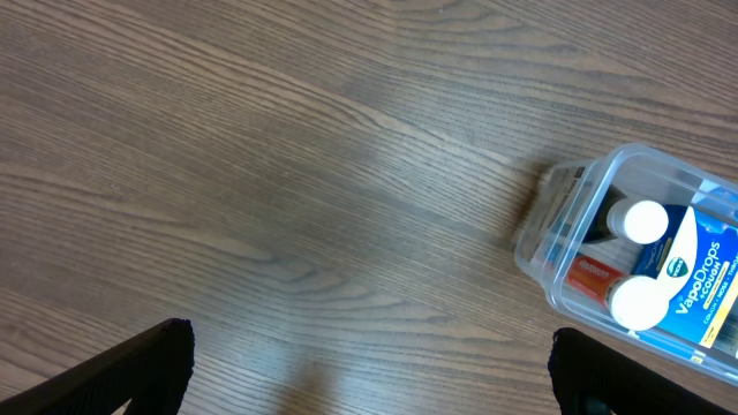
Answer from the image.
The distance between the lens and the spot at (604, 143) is 357 millimetres.
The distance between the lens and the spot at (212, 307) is 365 millimetres.
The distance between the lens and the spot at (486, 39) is 342 millimetres.
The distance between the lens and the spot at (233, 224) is 356 millimetres.
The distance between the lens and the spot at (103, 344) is 366 millimetres.
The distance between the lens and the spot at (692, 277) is 338 millimetres.
